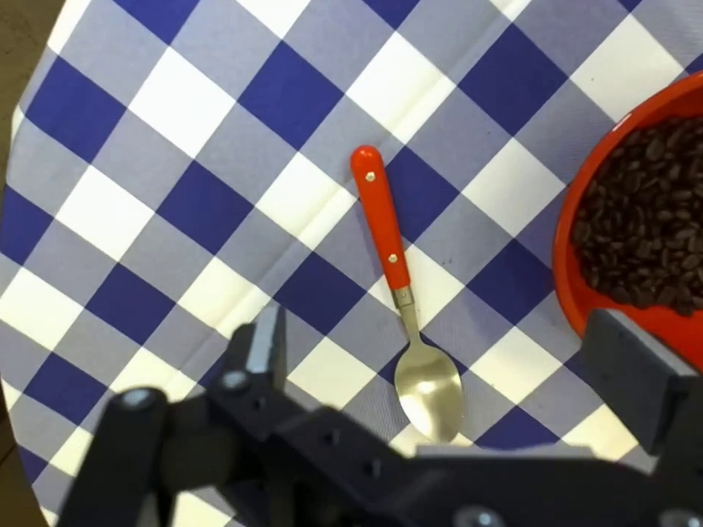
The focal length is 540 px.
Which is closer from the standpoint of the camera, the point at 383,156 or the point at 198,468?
the point at 198,468

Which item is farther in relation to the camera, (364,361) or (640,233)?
(364,361)

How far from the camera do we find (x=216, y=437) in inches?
4.27

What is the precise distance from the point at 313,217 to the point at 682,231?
0.660 ft

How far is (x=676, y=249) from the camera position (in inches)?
12.25

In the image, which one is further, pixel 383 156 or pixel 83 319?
pixel 83 319

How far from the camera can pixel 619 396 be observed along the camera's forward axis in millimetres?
144

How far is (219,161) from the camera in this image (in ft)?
0.988

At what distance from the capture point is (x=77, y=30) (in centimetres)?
27.5

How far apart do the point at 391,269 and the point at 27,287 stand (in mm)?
222

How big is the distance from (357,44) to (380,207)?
0.282ft

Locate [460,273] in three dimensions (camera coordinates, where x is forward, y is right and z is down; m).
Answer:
(0.330, 0.065, 0.006)

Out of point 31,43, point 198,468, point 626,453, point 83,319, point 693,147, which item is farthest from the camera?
point 31,43

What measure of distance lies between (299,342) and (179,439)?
0.241 metres

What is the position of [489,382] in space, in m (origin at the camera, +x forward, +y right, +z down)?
(0.358, 0.089, 0.077)

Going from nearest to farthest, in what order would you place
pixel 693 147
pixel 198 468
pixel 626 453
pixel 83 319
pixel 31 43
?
pixel 198 468 → pixel 693 147 → pixel 83 319 → pixel 626 453 → pixel 31 43

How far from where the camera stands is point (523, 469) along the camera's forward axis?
0.094 metres

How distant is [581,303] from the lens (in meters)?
0.309

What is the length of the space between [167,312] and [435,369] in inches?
6.77

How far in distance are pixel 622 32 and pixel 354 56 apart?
5.44 inches

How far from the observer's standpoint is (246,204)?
12.21 inches

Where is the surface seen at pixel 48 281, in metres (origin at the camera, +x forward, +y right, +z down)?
(0.324, -0.185, 0.011)

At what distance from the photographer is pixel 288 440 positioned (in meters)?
0.090
